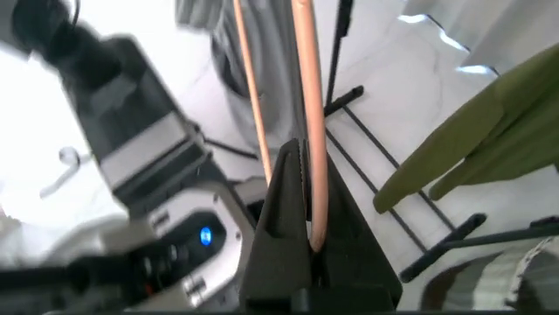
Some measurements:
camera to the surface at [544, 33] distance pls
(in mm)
1042
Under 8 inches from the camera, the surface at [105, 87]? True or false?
false
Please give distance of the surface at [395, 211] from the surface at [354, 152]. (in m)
0.295
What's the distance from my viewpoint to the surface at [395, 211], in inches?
43.9
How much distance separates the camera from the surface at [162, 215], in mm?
396
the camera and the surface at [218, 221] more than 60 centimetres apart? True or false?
false
